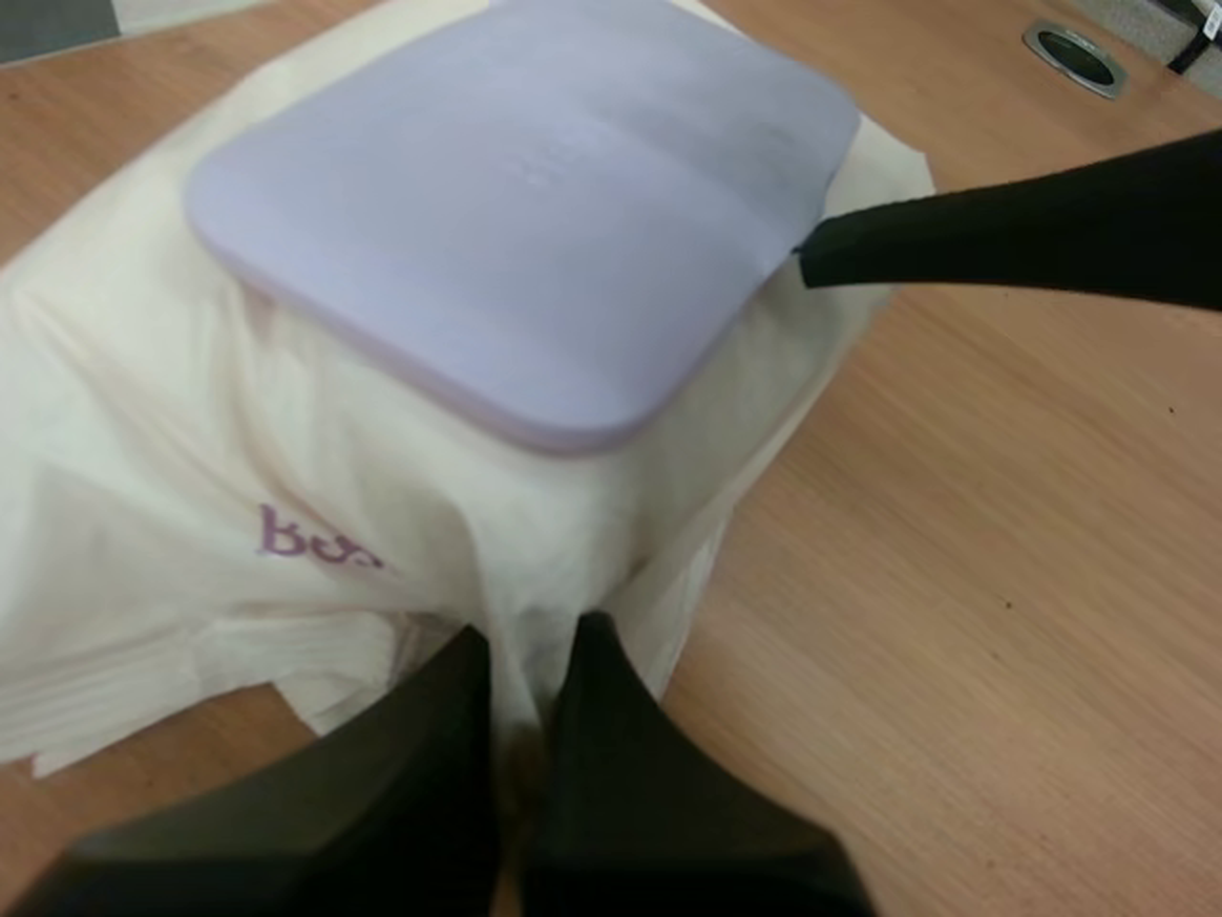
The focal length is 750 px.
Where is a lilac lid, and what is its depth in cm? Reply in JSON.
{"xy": [526, 191], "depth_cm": 11.4}
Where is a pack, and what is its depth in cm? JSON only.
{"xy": [174, 480], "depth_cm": 12.1}
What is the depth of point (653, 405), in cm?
10.2
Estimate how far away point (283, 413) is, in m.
0.115
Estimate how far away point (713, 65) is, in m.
0.142
